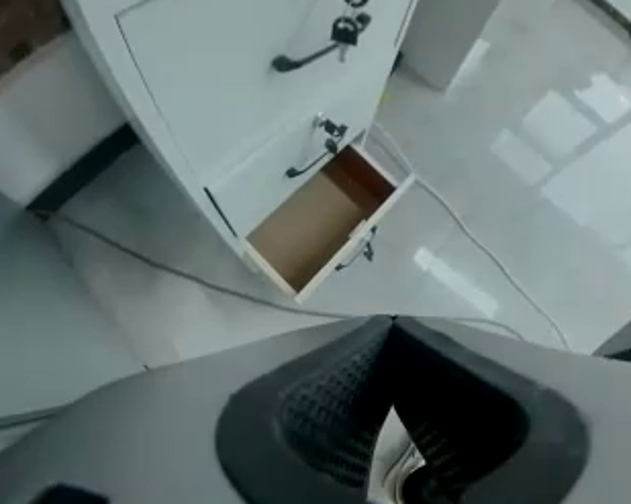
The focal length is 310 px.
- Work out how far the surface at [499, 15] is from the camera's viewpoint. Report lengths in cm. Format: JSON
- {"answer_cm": 72.2}
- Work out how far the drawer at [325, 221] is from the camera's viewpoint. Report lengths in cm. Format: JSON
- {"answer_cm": 65.8}
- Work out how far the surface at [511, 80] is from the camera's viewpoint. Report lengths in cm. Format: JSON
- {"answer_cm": 94.8}
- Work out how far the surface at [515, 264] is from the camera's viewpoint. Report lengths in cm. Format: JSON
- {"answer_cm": 77.1}
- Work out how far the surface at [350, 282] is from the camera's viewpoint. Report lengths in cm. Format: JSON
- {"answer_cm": 74.1}
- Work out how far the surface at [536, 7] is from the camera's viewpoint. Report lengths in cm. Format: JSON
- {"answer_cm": 98.0}
